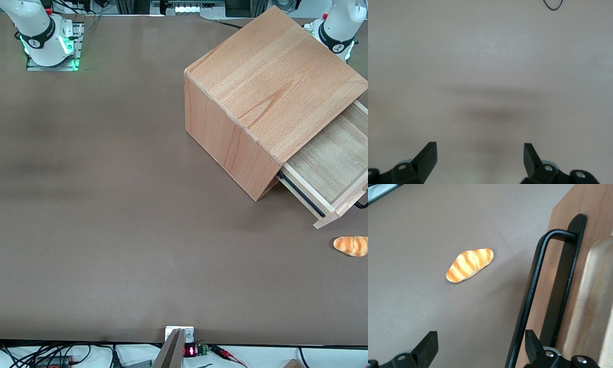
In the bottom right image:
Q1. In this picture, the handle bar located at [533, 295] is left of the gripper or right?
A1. Right

